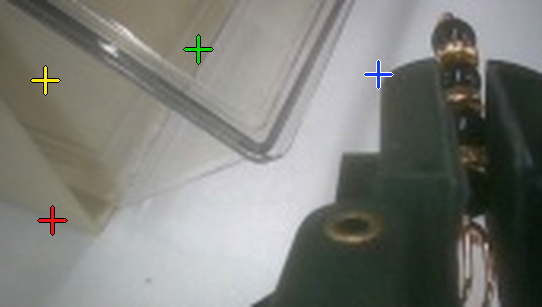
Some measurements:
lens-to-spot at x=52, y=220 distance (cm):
21.9
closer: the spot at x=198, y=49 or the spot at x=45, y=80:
spot at x=45, y=80
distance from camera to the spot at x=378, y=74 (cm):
25.3
